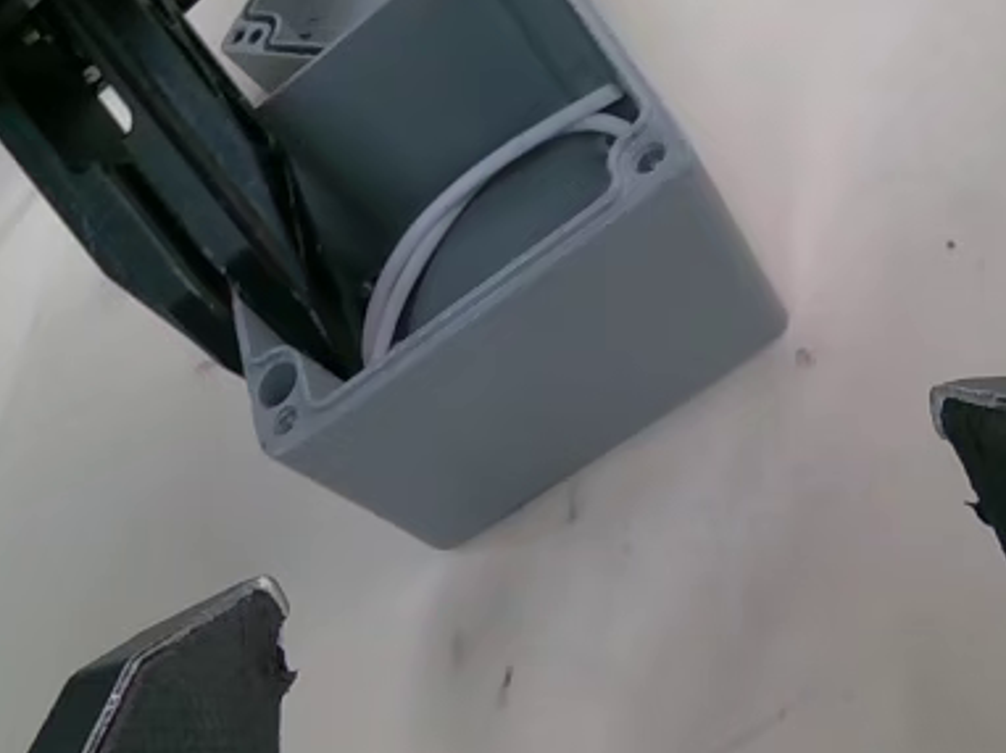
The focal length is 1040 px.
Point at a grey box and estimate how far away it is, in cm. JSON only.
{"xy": [593, 290], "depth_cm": 13.9}
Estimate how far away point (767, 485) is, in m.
0.155
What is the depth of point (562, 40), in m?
0.172
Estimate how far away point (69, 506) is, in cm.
21.6
